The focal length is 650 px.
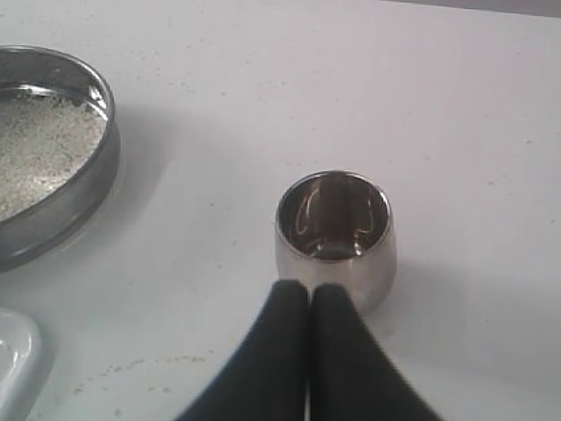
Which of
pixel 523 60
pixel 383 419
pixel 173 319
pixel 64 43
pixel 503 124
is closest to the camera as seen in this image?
pixel 383 419

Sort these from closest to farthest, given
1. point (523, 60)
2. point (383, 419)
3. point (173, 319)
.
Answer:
point (383, 419)
point (173, 319)
point (523, 60)

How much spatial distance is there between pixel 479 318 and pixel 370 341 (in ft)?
1.13

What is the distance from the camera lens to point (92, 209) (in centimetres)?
48.9

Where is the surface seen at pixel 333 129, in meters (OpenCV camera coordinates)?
(0.044, -0.067, 0.538)

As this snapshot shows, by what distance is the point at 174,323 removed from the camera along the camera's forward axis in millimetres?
430

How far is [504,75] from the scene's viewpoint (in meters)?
0.57

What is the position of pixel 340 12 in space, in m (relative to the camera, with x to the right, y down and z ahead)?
(0.061, -0.201, 0.651)

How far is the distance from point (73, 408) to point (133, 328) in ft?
0.18

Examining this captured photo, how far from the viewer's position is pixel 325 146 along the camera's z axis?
52.6 cm

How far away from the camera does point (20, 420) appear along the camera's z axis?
39.6cm

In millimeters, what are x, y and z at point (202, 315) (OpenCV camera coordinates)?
(-50, 67, 432)

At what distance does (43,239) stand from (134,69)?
0.21m

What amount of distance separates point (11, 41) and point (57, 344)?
14.18 inches

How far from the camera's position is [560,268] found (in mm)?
435

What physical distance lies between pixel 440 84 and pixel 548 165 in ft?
0.40

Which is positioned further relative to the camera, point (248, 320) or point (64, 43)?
point (64, 43)

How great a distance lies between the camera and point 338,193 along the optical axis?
40.5 cm

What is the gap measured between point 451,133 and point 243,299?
0.728 feet

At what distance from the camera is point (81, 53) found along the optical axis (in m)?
0.63

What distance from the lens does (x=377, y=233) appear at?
385mm

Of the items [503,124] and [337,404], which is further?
[503,124]

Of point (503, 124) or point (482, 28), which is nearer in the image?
point (503, 124)
